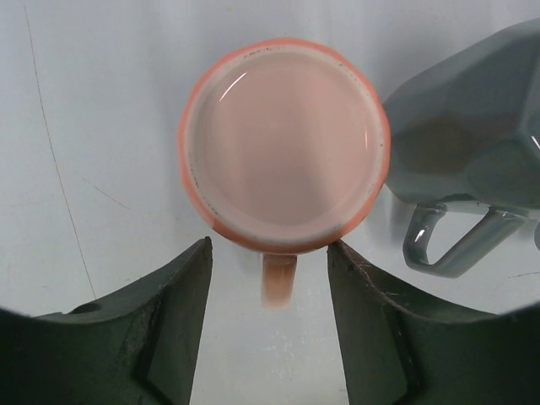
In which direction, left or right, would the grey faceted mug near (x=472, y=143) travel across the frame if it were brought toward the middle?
left
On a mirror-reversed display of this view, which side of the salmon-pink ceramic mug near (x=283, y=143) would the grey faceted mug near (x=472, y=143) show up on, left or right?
left
